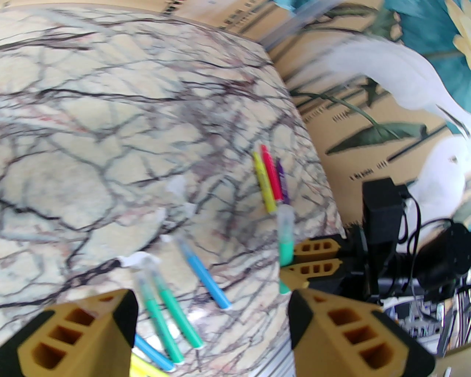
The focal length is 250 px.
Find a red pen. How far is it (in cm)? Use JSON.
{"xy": [267, 159], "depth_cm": 47.6}
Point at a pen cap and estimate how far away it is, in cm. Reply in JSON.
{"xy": [285, 214], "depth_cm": 21.0}
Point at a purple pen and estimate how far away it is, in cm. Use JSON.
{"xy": [283, 185], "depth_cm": 48.4}
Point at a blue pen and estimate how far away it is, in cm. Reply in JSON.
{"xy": [193, 261], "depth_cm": 30.0}
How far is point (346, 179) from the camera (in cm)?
69.3
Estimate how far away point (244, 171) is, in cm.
43.4
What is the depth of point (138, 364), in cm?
20.0
